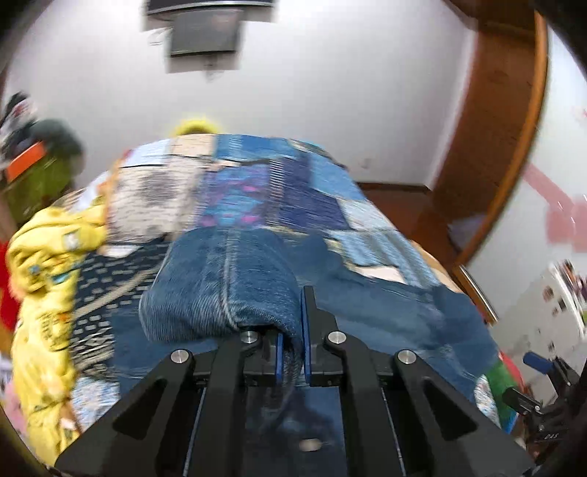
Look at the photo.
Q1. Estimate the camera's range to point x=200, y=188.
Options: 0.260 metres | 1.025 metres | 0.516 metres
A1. 0.516 metres

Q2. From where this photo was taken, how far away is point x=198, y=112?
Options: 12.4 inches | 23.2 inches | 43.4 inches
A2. 43.4 inches

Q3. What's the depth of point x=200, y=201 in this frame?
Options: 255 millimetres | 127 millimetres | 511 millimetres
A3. 511 millimetres

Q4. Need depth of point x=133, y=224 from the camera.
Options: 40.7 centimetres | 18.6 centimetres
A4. 40.7 centimetres

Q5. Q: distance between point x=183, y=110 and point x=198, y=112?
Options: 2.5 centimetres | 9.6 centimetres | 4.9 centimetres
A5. 9.6 centimetres

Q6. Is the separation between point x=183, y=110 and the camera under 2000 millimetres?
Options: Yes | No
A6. Yes

